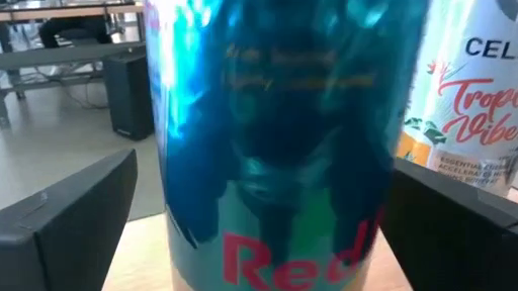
Input: Determine whether the blue can at pixel (277, 121) is within 10 centimeters of the end-effector fingertips. True or false?
Output: True
